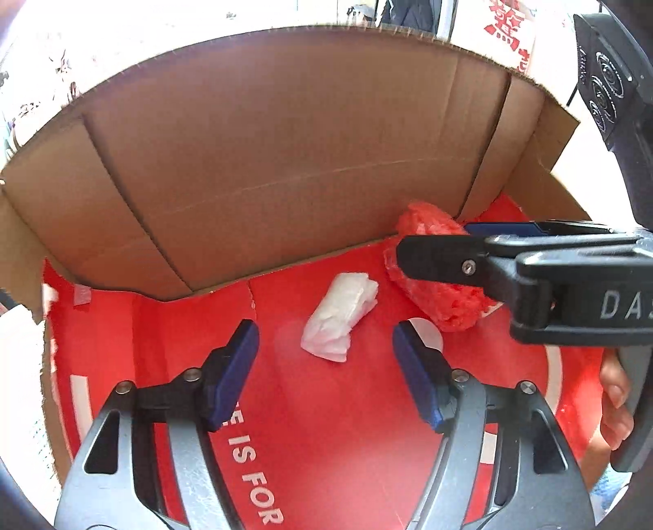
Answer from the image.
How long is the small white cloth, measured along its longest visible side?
5.8 centimetres.
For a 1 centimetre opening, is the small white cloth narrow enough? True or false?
False.
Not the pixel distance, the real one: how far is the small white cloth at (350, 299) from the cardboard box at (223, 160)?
10.2 centimetres.
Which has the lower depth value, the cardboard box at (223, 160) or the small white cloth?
The cardboard box.
